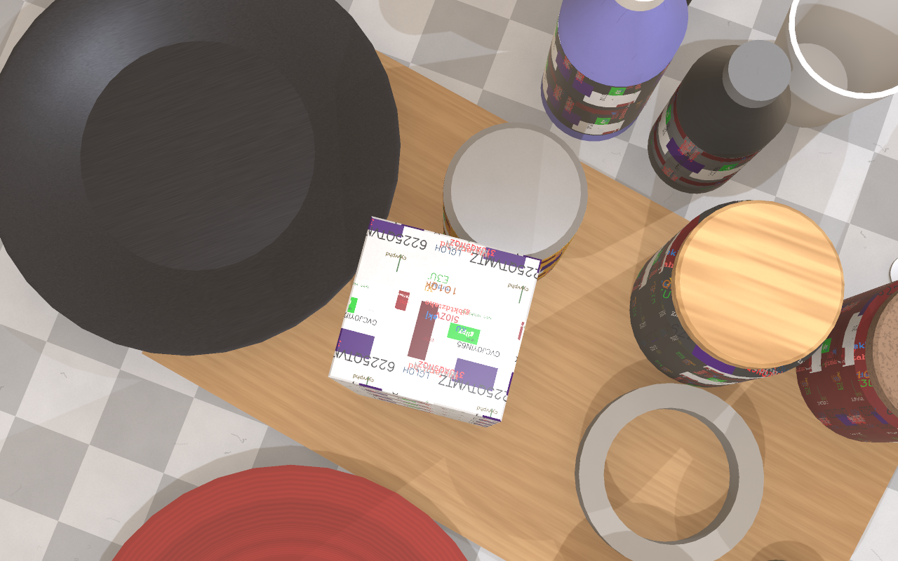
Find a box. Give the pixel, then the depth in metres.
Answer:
(434, 322), 0.551 metres

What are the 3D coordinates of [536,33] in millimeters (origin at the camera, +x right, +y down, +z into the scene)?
(53, -150, 774)

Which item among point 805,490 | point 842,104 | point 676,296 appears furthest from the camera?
point 805,490

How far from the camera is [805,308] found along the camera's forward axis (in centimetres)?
61.4

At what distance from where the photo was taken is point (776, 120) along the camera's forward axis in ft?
2.11

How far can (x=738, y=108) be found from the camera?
62.5 centimetres

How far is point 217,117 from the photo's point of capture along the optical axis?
0.76 meters

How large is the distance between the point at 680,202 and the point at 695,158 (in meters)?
0.08

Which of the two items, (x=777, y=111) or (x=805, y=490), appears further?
(x=805, y=490)

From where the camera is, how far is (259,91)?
76.2 cm

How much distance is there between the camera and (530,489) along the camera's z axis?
73.7 cm

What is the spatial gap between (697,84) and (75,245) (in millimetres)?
366

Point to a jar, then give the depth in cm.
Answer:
[737,295], 61.5 cm

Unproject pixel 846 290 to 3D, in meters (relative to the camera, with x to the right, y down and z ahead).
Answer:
(0.235, 0.006, 0.755)

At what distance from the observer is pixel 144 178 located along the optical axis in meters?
0.76

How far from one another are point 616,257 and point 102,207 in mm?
305

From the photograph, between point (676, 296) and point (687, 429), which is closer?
point (676, 296)

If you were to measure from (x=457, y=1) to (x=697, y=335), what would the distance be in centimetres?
28.0

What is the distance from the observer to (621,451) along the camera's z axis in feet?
2.43
